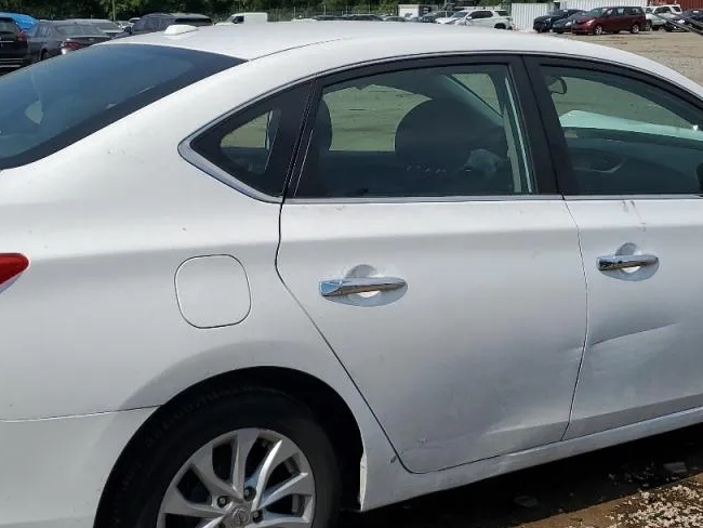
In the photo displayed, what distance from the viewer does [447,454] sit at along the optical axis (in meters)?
3.64

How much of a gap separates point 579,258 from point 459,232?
49 centimetres

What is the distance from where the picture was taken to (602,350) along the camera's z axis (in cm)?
390

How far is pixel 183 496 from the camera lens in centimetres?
313

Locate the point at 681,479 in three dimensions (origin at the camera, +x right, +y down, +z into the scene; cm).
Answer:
(130, 85, 455)

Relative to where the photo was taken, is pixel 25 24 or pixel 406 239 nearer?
pixel 406 239

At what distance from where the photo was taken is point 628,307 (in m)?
3.93

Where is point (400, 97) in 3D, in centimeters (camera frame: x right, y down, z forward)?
(16, -54, 382)

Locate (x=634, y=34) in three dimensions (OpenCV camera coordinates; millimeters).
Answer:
(14639, -11856, 61168)

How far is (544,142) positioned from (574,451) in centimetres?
107

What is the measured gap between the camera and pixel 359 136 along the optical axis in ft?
12.0

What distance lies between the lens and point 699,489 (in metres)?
4.46

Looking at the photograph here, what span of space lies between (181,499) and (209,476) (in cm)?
10

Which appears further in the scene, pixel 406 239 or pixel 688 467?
pixel 688 467

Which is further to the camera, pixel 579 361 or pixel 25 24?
pixel 25 24

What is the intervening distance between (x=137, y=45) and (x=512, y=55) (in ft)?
4.10

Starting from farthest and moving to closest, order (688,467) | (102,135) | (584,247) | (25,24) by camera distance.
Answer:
(25,24) > (688,467) > (584,247) > (102,135)

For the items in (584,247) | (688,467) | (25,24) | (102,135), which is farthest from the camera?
(25,24)

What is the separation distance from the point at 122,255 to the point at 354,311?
27.9 inches

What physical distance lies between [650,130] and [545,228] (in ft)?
3.12

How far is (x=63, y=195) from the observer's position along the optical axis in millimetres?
2945

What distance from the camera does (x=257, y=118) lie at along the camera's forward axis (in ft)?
10.9

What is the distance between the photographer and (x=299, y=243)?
322 centimetres
